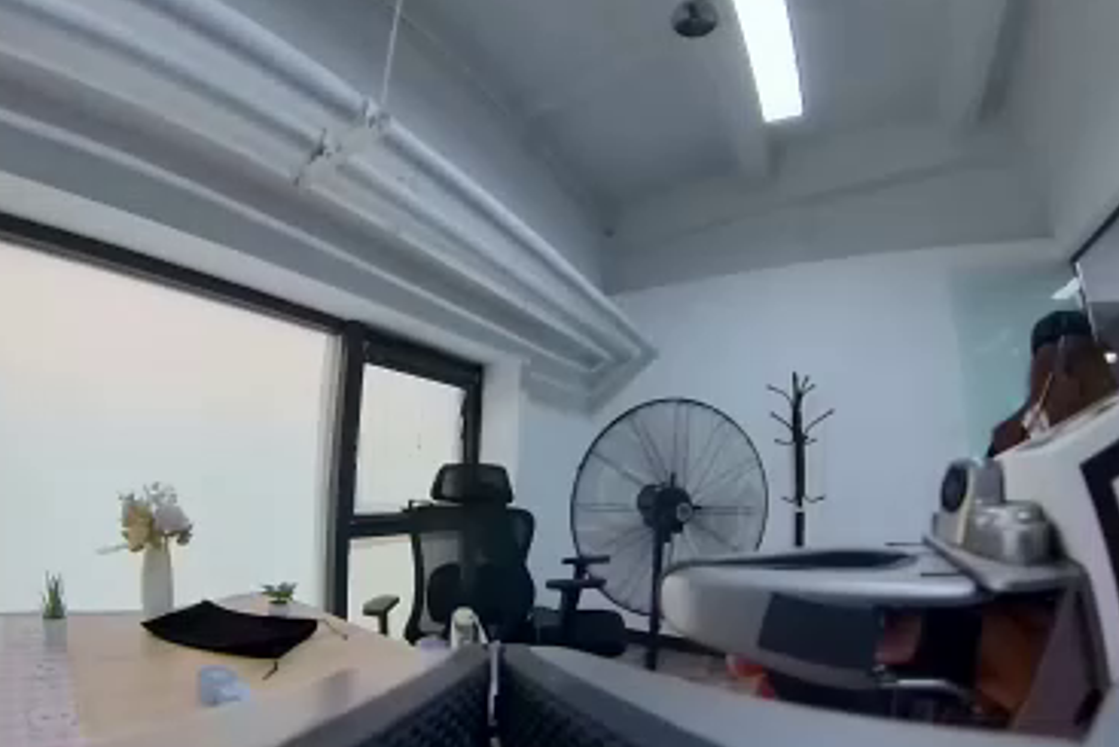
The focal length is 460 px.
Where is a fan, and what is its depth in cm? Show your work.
Location: (672, 477)
Endpoints: (600, 580), (736, 424)
Span in the image = sqrt((736 - 600)^2 + (580 - 424)^2) = 207 px
Real span ≈ 76.4 cm
Depth = focal length * real span / span in the image = 460 * 76.4 / 207 = 169.8 cm
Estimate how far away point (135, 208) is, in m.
1.028
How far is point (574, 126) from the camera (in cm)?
266.0
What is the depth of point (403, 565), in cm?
226.9
